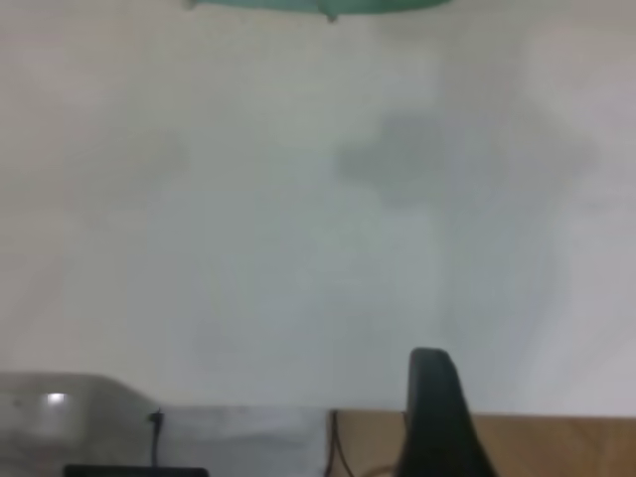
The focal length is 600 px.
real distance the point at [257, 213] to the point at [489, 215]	151 mm
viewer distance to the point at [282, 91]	378 mm
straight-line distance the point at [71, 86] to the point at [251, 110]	114 mm
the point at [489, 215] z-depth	395 mm
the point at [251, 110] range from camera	382 mm
